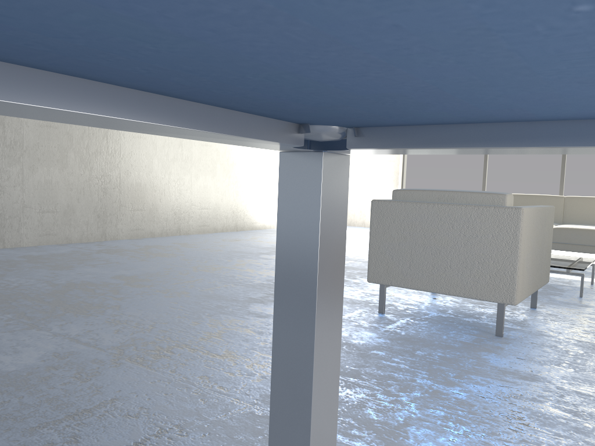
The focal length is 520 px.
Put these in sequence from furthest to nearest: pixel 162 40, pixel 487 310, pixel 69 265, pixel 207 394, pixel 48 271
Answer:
pixel 69 265 > pixel 48 271 > pixel 487 310 > pixel 207 394 > pixel 162 40

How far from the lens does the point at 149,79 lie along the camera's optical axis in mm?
529

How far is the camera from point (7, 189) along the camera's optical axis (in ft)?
14.7

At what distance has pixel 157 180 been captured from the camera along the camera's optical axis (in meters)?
5.77

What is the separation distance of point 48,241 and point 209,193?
212 cm

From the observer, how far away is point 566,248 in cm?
468

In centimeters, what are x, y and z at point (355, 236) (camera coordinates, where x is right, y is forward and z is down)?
(78, 687, 18)

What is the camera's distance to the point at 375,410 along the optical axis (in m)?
1.51

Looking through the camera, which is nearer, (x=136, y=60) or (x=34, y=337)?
(x=136, y=60)

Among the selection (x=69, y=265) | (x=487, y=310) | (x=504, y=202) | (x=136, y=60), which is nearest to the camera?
(x=136, y=60)

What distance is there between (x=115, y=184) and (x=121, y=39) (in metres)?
5.27

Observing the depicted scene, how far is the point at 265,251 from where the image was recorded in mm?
4967

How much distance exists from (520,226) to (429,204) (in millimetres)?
428

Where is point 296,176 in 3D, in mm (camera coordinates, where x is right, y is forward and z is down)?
(-2, 991, -90)

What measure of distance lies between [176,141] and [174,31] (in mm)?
5814

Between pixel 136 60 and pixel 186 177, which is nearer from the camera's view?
pixel 136 60

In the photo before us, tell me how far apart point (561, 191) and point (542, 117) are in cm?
709

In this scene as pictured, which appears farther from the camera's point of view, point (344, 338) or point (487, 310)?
point (487, 310)

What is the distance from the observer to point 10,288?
2.93 m

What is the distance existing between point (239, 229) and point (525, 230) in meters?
4.99

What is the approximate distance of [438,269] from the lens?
2.49m

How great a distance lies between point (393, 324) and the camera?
8.13 feet

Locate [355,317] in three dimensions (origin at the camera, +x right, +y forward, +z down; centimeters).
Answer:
(29, 258, 48)
